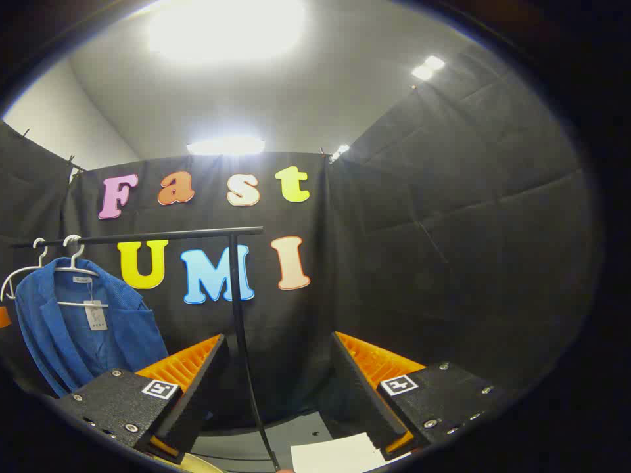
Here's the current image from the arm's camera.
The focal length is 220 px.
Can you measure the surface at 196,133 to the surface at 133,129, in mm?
approximately 1004 mm

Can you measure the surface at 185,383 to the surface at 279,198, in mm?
approximately 1173 mm

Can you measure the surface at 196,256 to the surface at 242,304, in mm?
approximately 364 mm

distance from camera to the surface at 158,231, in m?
approximately 0.918 m

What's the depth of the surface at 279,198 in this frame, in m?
approximately 1.180 m

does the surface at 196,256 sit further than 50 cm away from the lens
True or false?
true

